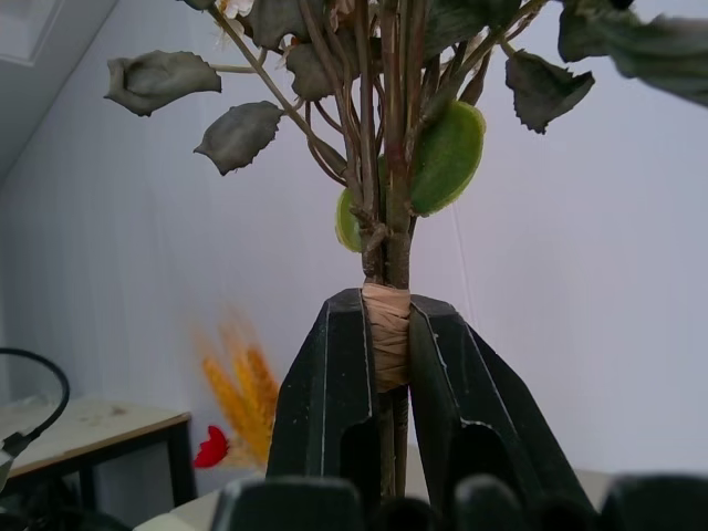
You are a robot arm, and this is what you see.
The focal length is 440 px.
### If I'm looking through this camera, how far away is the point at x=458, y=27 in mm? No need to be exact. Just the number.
101

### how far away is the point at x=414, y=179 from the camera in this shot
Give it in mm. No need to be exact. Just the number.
106

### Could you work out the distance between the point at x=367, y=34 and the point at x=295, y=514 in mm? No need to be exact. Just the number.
97

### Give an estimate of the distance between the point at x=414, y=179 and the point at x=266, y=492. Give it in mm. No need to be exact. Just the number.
79

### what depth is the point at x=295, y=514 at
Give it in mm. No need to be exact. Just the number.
44

